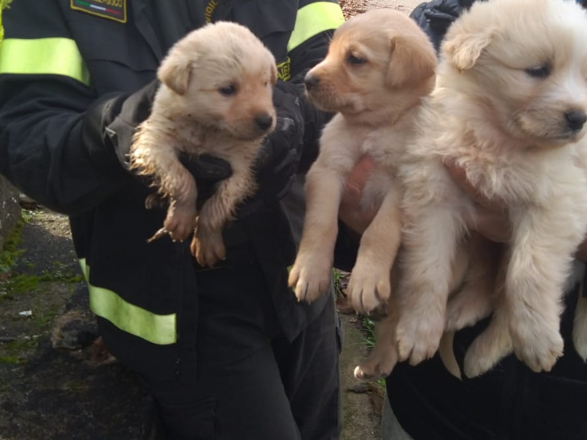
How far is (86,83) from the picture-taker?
7.55 feet

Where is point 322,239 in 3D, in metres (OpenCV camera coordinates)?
(0.09, 0.06, 2.21)

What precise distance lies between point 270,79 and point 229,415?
1.08 m

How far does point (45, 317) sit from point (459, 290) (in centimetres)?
276

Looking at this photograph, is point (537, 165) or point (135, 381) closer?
point (537, 165)

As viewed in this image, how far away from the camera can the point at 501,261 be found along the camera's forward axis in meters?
2.34

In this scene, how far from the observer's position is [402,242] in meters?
2.23

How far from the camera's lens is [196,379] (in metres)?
2.42

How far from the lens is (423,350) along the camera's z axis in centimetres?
209

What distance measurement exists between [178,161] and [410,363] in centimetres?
91

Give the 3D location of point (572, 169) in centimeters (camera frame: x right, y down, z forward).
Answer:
(80, -14, 204)

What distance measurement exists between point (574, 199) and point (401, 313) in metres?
0.60

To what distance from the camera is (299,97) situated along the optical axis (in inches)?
97.1

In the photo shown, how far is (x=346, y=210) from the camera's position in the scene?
7.85 feet

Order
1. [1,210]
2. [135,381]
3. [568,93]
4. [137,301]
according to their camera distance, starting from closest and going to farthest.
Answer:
[568,93]
[137,301]
[135,381]
[1,210]

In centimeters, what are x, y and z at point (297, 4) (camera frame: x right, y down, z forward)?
(1, -75, 248)

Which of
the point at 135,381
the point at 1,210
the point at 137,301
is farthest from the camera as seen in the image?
the point at 1,210

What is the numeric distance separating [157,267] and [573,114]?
4.28 feet

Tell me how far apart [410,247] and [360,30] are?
2.36 ft

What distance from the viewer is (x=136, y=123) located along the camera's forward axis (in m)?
1.95

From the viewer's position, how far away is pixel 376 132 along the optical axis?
95.5 inches

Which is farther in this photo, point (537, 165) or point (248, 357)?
point (248, 357)

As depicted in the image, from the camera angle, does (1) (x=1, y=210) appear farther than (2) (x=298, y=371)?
Yes
